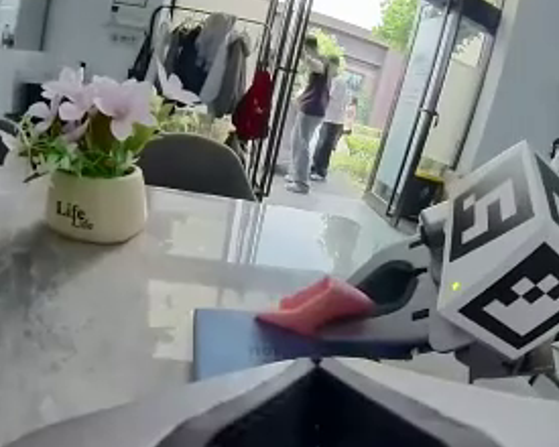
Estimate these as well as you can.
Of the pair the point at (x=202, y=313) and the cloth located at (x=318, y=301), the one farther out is the point at (x=202, y=313).
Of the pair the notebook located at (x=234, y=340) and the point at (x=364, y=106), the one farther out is the point at (x=364, y=106).
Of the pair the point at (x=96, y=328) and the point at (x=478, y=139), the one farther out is the point at (x=478, y=139).
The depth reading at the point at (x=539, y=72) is 9 feet.
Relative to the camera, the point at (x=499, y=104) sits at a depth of 9 feet.
